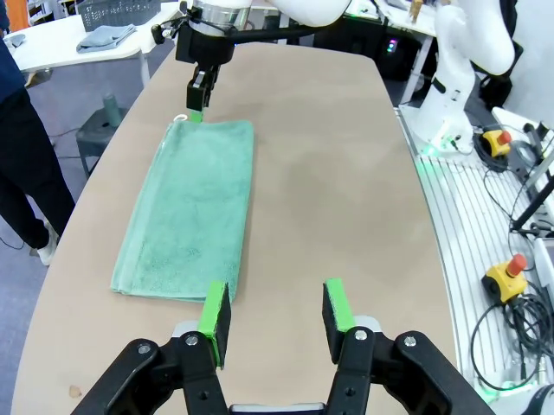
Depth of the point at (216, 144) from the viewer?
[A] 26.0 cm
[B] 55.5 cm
B
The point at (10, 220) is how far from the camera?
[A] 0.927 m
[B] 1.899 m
A
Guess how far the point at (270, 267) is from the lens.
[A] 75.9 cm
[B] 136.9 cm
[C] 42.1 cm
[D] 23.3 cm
C
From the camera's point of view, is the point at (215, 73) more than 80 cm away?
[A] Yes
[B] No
B
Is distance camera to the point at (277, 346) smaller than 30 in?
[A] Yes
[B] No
A
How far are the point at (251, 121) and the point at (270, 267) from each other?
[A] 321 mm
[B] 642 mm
A
